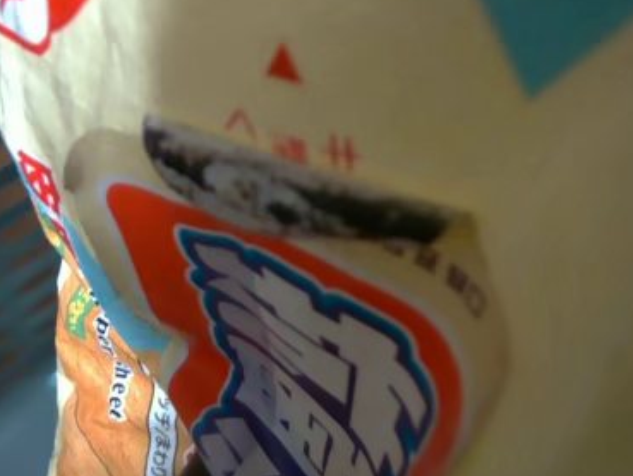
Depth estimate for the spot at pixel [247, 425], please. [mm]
75
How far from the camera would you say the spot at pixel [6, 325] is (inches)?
10.8
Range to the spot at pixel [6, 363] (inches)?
11.6
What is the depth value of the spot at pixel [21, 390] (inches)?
12.7
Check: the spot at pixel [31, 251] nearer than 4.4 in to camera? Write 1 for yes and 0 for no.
0
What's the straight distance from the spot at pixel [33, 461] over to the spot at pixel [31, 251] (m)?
0.136
